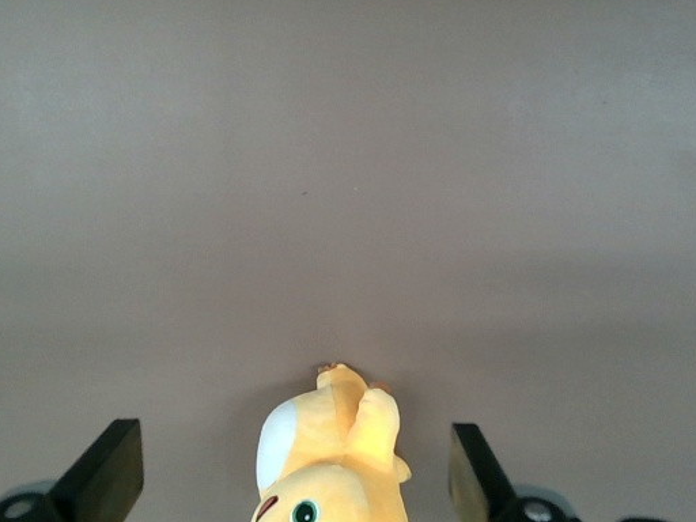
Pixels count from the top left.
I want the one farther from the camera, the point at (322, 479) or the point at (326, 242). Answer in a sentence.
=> The point at (326, 242) is the more distant one.
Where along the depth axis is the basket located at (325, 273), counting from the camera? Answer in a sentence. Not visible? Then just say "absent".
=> absent
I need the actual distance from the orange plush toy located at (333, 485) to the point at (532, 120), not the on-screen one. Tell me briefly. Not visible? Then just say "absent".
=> Roughly 38.0 centimetres in a straight line.
